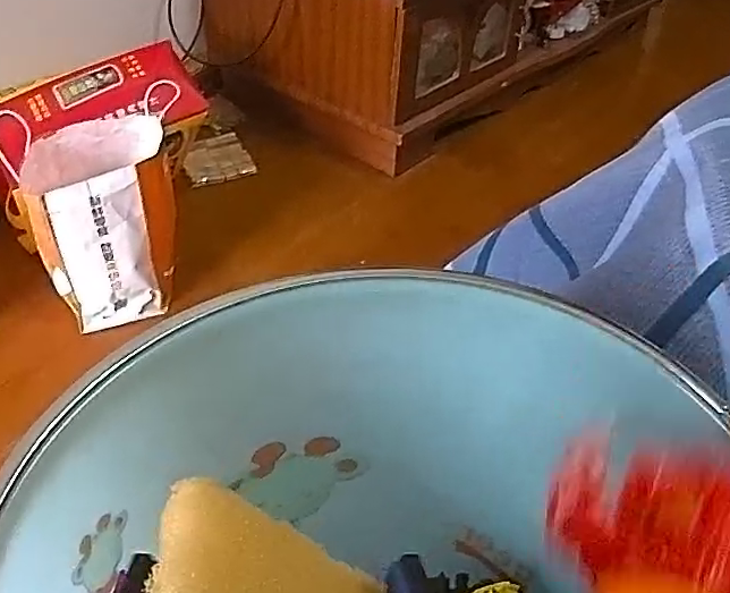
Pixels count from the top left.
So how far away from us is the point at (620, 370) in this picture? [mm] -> 202 mm.
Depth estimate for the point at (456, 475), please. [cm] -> 26.2 cm.
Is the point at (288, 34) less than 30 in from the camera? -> No.
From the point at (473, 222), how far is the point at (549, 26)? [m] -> 0.653 m.
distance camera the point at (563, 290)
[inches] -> 13.5 in.
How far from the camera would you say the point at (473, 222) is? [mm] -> 1218 mm.
